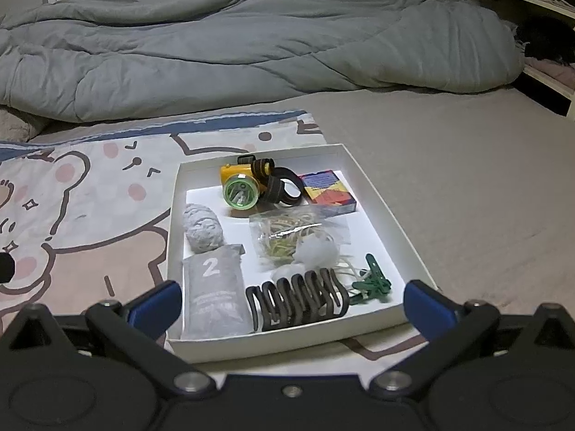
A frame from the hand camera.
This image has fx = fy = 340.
Query: If the yellow headlamp and the green clip exchange spots in this image, where does the green clip sit relative to the yellow headlamp, right or left?
Result: Left.
Query: Panning a tight window horizontally from the grey ball toward the green clip: is that a pan to the left or right?
Result: Right.
Query: Suppose someone pokes the white tray at x=399, y=238 so it slides right in the picture; does it go away from the centre or toward the centre of the frame?
Result: Away from the centre.
Query: If the robot grabbed at the view's centre and missed the white tray at x=399, y=238, which way should the next attempt move, right or left?
Result: Right.
Query: If pixel rows were numbered from the bottom of the photo upward, which of the green clip or the yellow headlamp would sit on a higher-numbered row?
Result: The yellow headlamp.
